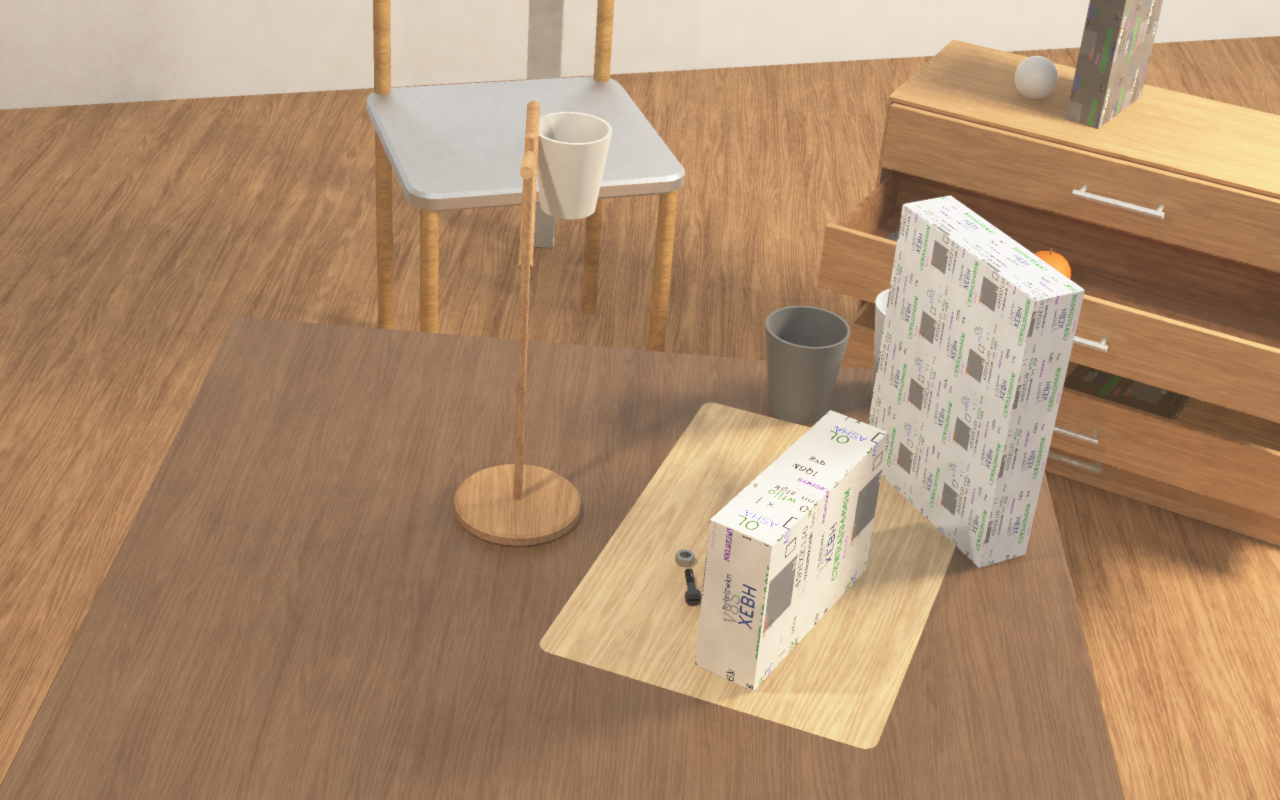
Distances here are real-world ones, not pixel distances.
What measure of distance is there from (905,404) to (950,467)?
0.276ft

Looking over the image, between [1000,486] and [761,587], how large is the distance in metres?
0.30

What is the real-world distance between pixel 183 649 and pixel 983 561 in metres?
0.73

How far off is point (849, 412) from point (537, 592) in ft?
1.51

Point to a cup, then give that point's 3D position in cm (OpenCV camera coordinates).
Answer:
[571, 163], at (-6.5, -22.3, 167.7)

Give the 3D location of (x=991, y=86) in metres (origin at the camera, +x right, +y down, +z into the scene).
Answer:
(0.563, -0.502, 2.848)

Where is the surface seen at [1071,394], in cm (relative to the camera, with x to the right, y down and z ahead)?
(66.4, -0.8, 273.8)

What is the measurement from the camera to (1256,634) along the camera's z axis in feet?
8.61

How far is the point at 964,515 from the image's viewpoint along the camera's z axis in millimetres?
1687

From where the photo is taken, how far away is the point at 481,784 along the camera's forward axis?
140.2cm

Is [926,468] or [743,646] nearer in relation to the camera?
[743,646]

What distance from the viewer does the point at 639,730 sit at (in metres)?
1.47

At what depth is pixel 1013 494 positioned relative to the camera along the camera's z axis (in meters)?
1.65

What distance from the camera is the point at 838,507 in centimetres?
153.9

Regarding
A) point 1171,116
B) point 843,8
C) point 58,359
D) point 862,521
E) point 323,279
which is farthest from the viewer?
point 843,8

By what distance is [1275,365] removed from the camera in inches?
95.61

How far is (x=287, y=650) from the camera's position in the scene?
1.52 meters

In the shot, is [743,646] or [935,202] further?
[935,202]
